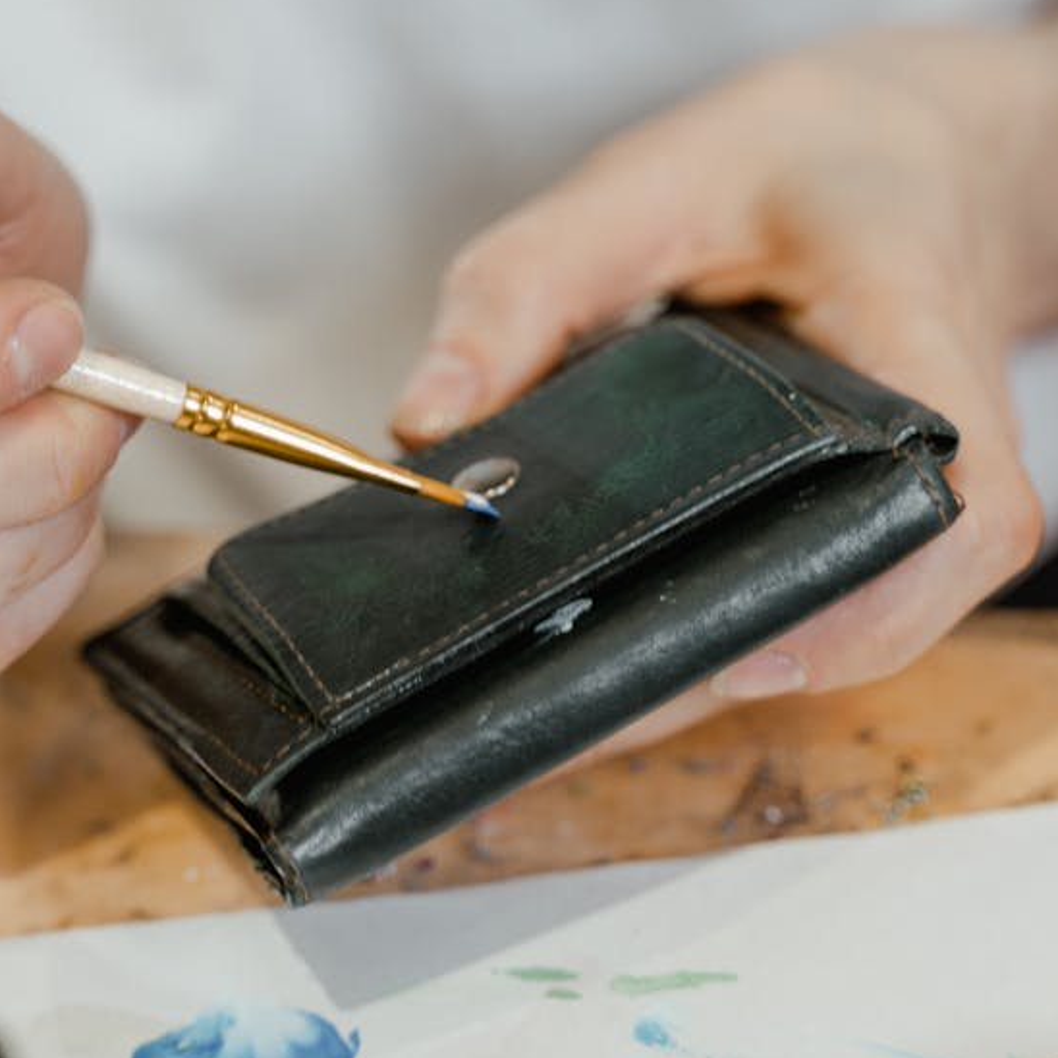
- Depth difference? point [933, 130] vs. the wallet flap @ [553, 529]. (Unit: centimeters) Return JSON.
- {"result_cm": 11.3}
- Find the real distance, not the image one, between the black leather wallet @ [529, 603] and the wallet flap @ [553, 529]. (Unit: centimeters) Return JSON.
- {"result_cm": 1.5}
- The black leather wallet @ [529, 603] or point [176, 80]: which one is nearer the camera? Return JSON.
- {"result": "black leather wallet @ [529, 603]"}
